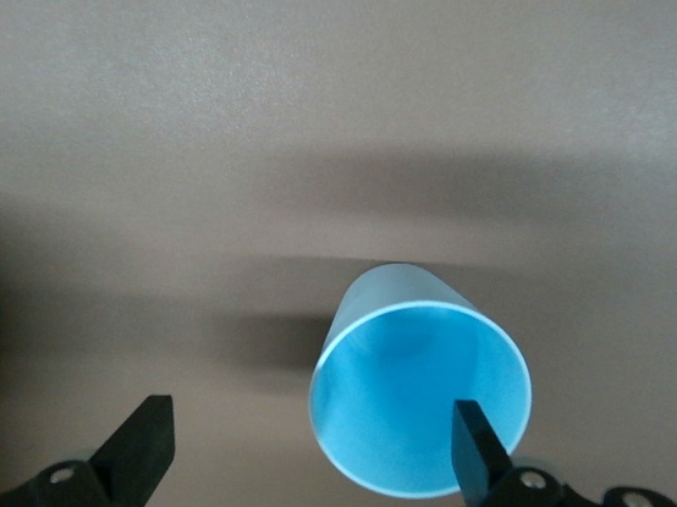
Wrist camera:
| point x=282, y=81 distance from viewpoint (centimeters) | 21.6 |
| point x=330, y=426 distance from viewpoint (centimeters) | 18.2 |
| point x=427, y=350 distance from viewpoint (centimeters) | 24.6 |
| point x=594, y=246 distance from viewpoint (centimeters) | 23.5 |
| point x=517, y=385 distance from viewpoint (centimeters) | 17.1 |
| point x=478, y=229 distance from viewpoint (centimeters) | 23.3 |
